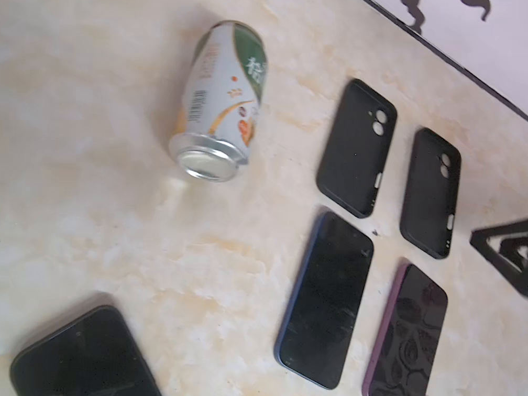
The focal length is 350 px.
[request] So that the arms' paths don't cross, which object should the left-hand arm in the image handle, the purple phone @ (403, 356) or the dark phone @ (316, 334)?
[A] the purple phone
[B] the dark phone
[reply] B
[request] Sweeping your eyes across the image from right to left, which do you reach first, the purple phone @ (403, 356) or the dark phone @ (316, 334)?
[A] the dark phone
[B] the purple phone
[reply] B
